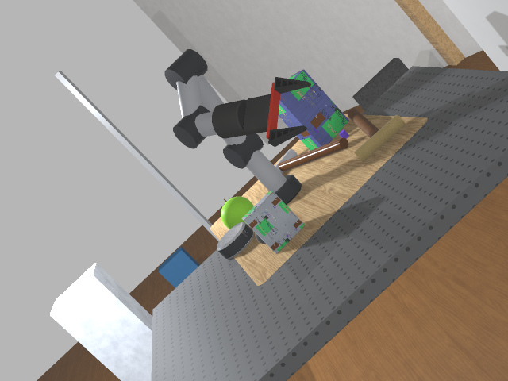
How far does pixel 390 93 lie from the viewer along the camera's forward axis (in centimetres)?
171.7

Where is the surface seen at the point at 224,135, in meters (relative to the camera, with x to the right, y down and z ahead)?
(-0.057, -0.107, 1.449)

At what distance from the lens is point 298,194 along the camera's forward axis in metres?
1.629

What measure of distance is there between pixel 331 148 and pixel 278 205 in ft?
0.942

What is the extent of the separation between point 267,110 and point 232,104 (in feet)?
0.247

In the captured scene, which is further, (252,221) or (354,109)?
(354,109)

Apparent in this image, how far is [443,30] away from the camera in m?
4.433

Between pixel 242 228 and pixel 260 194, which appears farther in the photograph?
pixel 260 194

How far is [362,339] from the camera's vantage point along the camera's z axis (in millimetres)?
2780

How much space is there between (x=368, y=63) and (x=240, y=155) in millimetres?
3653

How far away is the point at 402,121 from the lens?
1443 mm

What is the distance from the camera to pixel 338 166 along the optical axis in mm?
1572

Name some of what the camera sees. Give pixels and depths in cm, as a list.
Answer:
- box (311, 113): 175.5 cm
- hammer (374, 132): 147.4 cm

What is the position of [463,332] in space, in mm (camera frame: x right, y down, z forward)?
(653, 445, 2344)

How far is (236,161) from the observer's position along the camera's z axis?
1.624 metres

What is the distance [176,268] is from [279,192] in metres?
3.450

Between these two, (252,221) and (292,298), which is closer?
(292,298)

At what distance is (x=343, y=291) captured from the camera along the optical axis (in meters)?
1.083
